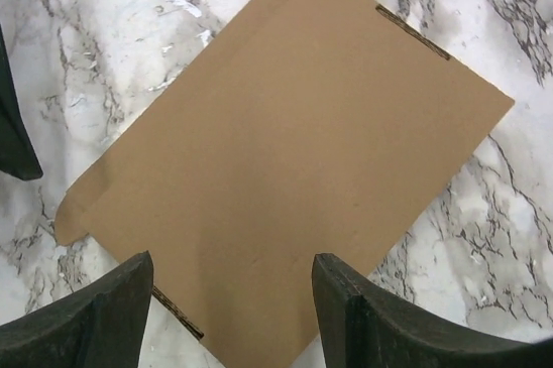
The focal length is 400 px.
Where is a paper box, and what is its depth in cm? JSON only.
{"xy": [299, 139], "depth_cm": 20.8}
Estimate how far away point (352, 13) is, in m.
0.219
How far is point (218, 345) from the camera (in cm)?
19.4
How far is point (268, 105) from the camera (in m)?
0.213
